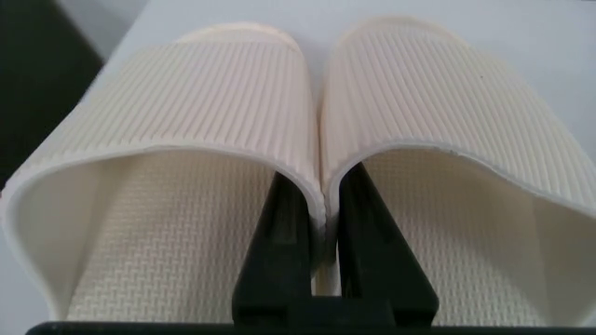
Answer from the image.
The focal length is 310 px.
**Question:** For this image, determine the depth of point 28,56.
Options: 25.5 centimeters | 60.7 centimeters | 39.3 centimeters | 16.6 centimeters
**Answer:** 39.3 centimeters

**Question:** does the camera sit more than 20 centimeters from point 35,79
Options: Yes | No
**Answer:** Yes

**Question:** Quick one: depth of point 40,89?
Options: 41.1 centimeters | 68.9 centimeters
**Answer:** 41.1 centimeters

